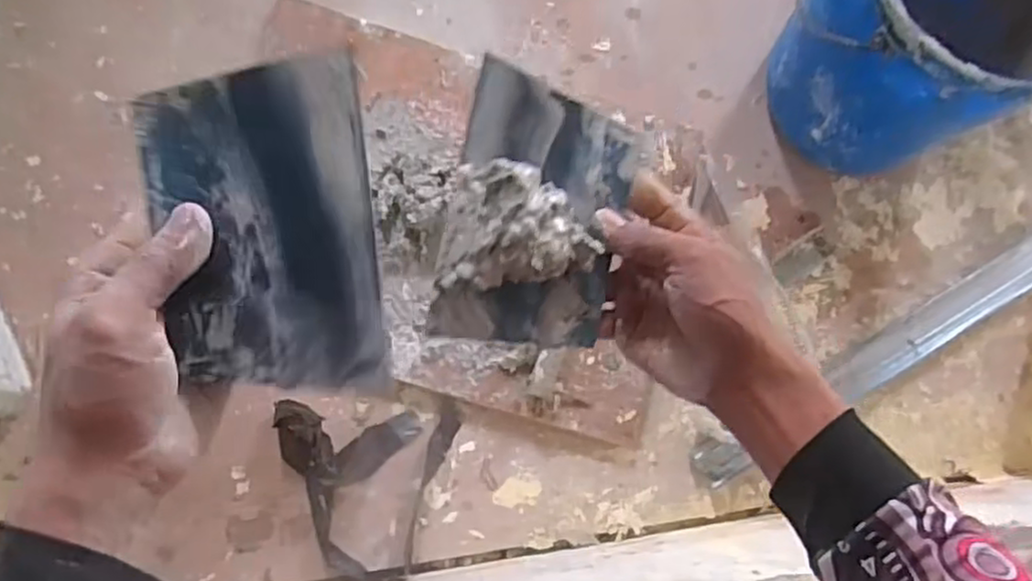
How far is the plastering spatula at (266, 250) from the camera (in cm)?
31.6
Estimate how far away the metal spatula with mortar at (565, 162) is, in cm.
38.1
